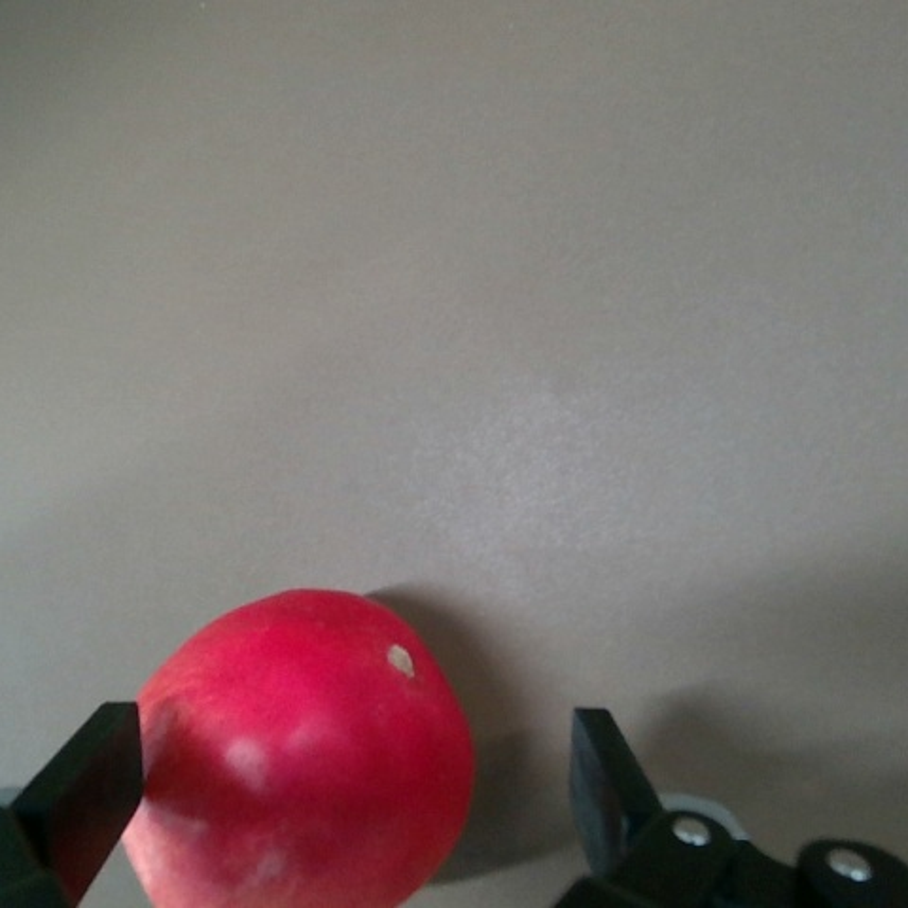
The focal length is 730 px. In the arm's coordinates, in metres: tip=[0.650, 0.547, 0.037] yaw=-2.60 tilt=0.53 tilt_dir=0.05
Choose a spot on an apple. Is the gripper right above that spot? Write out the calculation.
Apple: pixel (305, 748)
Where the gripper would land: (365, 723)
Offset right in the image ≈ 0.001 m
Offset up in the image ≈ 0.000 m
Image right, in the arm's axes = (cos(yaw), sin(yaw)) = (cos(-2.60), sin(-2.60)) = (-0.857, -0.516)
Image up, in the arm's axes = (-sin(yaw), cos(yaw)) = (0.516, -0.857)
Move = offset right × image right + offset up × image up = 0.001 × (-0.857, -0.516) + 0.000 × (0.516, -0.857) = (-0.001, -0.001) m
Target = tip + move = (0.650, 0.547) + (-0.001, -0.001) = (0.649, 0.546) m
Distance to move = √((-0.001)² + (-0.001)²) = 0.001 m
Lined up (within 0.02 m)? 0.001 < 0.02, so yes
